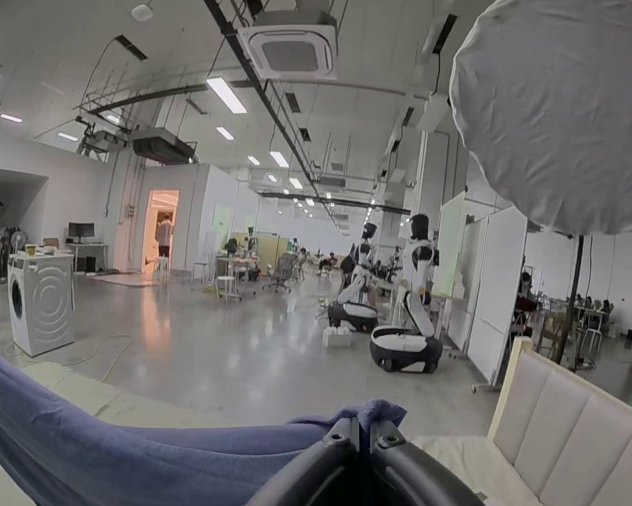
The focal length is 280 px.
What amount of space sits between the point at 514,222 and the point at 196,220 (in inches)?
261.54

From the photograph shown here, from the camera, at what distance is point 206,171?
22.107ft

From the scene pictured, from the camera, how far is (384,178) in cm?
741.5

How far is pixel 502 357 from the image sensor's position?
1.968 metres

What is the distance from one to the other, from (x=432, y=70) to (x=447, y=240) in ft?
9.296

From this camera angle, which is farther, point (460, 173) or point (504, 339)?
point (460, 173)

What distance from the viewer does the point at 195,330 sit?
329.1cm

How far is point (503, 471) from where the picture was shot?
1.648 ft

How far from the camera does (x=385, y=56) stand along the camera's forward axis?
4.339 metres

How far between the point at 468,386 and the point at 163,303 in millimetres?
4637

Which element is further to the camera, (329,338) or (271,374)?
(329,338)

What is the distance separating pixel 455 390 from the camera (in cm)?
205.6

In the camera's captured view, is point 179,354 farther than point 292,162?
No

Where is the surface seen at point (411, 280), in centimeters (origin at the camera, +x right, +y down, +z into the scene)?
(89.1, 24.3, 251.6)

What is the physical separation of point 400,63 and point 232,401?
18.803 ft

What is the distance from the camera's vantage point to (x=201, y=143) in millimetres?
7118

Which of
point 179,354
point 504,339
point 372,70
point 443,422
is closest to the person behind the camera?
point 443,422

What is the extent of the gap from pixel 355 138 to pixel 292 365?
21.100ft

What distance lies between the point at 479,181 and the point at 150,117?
26.858 feet

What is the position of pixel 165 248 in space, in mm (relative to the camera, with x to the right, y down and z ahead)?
(-3901, -244, 6713)

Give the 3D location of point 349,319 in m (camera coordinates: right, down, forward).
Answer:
(0.439, 0.896, 3.689)

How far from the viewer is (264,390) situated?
1.957m

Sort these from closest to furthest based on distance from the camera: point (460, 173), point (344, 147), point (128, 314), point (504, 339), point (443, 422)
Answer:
point (443, 422) < point (504, 339) < point (128, 314) < point (460, 173) < point (344, 147)
